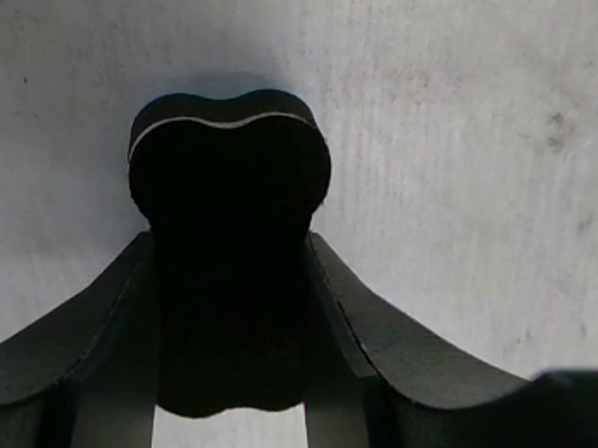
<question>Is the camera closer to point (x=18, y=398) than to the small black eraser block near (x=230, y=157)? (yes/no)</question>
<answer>yes</answer>
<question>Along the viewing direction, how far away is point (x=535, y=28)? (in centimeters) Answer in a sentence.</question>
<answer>The distance from the camera to point (x=535, y=28) comes out to 15.5cm.</answer>
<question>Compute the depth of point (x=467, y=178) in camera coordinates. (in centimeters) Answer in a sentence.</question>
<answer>The range from the camera to point (x=467, y=178) is 17.1cm.</answer>
